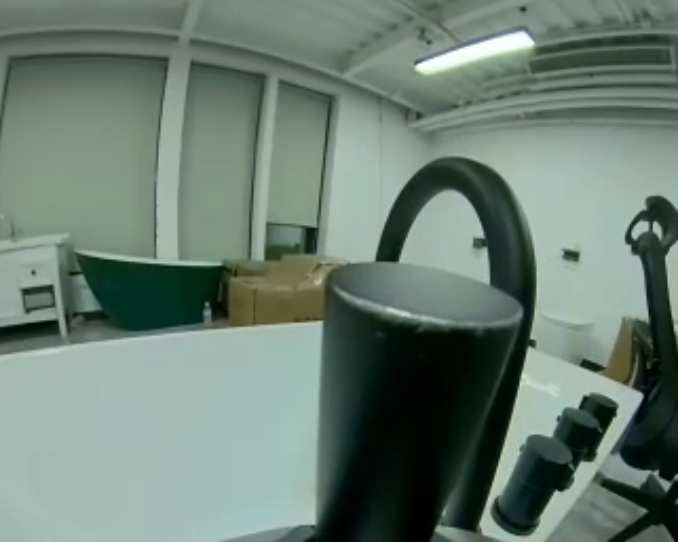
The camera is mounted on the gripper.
<question>What's the depth to the surface at x=545, y=405?</question>
<answer>64 cm</answer>
<question>Distance of the surface at x=115, y=218 from the lens?</question>
<answer>292 cm</answer>
<question>camera distance: the surface at x=172, y=353 less than the surface at x=455, y=207?</question>
<answer>yes</answer>
<question>If you measured straight from the surface at x=269, y=222 to the surface at x=172, y=353 with a ruler, what would you get?</question>
<answer>327 cm</answer>
